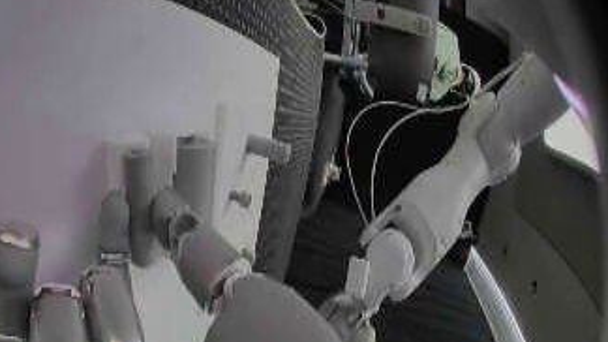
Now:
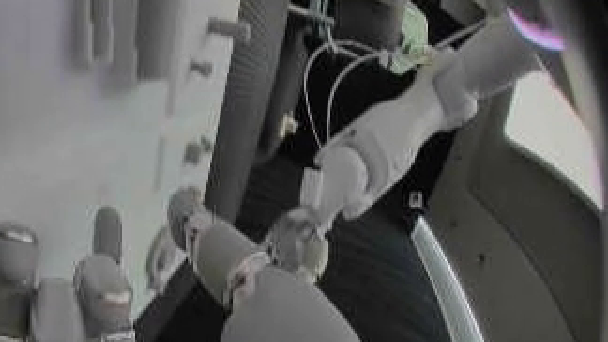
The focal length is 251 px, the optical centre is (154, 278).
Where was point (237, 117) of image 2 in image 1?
[279, 204]
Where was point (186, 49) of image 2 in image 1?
[224, 181]
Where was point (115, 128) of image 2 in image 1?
[154, 290]
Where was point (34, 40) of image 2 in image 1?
[67, 255]
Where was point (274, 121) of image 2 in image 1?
[317, 174]
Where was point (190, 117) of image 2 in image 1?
[230, 238]
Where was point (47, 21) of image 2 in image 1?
[78, 232]
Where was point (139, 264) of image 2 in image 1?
out of view
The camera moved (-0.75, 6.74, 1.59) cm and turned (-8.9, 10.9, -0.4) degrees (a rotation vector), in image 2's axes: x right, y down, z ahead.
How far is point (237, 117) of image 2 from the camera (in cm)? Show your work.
Match in image 1: (279, 204)
Lens distortion: too large to triangulate
Depth ≈ 42.6 cm
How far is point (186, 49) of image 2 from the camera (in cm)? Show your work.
Match in image 1: (224, 181)
Lens distortion: too large to triangulate
Depth ≈ 19.8 cm
